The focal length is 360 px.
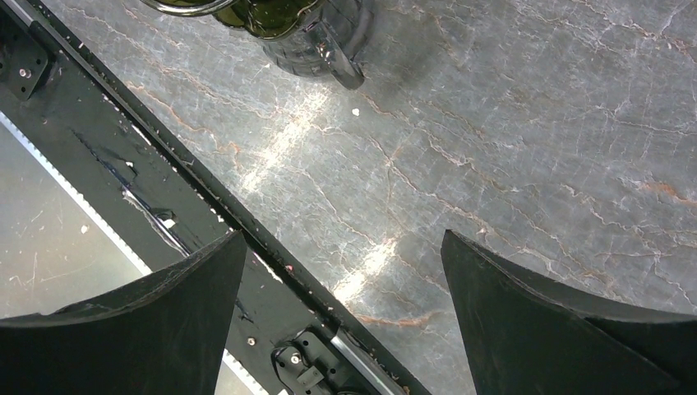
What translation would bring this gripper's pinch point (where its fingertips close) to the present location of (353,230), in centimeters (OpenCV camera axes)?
(0.9, 1.3, 19.8)

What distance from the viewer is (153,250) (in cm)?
40.2

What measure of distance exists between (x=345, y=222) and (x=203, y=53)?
223mm

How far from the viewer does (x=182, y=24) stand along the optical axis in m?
0.36

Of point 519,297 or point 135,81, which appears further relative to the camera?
point 135,81

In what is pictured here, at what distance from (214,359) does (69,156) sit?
0.42 metres

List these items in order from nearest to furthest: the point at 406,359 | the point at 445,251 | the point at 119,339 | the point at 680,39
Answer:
the point at 119,339 < the point at 445,251 < the point at 680,39 < the point at 406,359

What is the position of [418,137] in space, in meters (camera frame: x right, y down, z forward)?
(0.065, -0.054, 0.320)

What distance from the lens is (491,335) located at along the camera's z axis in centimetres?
10.0

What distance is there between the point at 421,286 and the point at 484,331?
0.791ft

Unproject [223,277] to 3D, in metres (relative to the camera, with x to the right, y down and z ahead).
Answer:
(-0.043, 0.028, 0.123)

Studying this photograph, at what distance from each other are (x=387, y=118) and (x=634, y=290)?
25.7 centimetres

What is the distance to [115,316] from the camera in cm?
6.8

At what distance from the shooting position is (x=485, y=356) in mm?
105

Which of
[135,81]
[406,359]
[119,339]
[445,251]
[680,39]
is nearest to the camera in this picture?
[119,339]

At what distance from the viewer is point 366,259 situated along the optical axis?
13.72 inches

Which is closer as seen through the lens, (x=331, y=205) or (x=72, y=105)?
(x=331, y=205)

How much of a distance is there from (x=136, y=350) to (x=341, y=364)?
329 millimetres

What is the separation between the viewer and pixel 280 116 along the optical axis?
0.35 meters

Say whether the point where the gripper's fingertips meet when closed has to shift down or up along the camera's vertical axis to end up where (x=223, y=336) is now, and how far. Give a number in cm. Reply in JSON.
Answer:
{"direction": "down", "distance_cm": 3.1}

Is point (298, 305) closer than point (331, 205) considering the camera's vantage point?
No

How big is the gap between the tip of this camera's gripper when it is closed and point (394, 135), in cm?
19.5

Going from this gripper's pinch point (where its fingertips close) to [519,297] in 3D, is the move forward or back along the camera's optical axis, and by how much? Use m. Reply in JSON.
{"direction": "back", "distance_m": 0.066}

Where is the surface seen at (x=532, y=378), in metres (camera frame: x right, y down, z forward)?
(0.041, 0.040, 0.079)

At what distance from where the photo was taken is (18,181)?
1.429 ft

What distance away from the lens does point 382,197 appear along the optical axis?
335mm

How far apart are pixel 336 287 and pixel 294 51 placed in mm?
224
